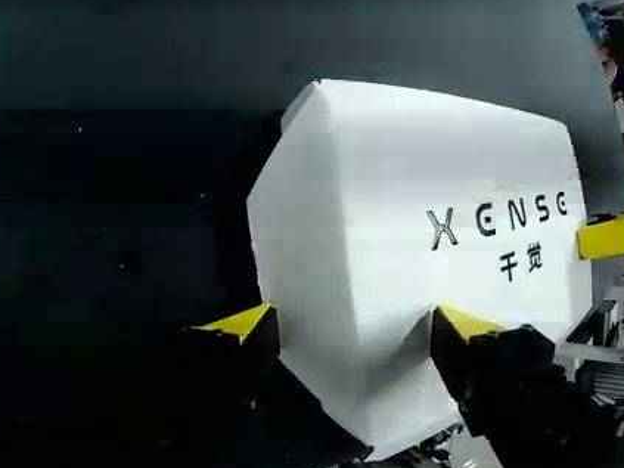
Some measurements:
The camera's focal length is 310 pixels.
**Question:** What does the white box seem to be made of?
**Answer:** Cardboard or stiff paper

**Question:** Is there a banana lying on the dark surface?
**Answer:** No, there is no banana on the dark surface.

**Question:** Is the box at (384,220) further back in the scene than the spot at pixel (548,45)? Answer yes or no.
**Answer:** No

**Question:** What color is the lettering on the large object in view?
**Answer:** Black

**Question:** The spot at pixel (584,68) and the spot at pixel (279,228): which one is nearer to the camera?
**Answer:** The spot at pixel (279,228)

